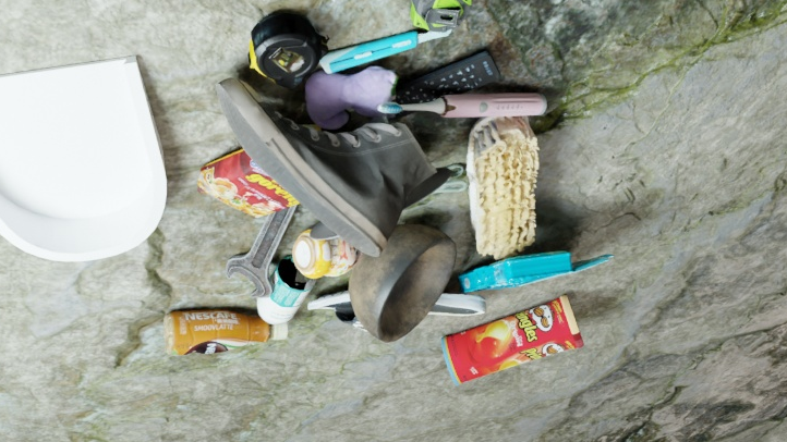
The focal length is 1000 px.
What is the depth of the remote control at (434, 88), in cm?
109.4
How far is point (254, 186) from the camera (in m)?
1.099
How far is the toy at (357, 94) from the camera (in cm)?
106.2
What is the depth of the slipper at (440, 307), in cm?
142.8
